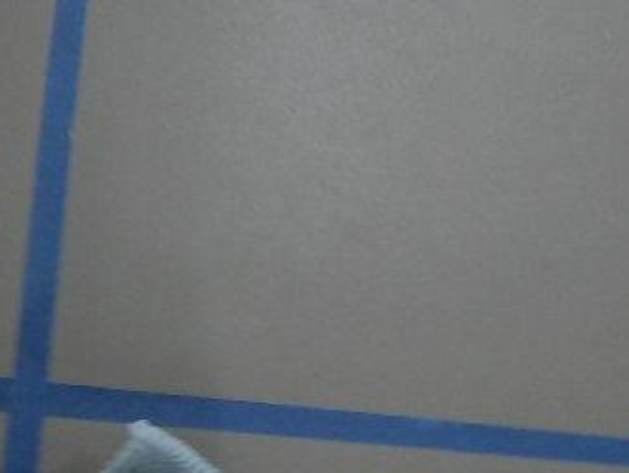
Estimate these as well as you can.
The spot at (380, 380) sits 12.1 inches from the camera.
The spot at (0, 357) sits 11.2 inches from the camera.
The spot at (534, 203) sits 13.4 inches from the camera.
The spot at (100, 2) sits 13.0 inches from the camera.
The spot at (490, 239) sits 13.1 inches from the camera.
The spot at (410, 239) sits 12.8 inches from the camera.
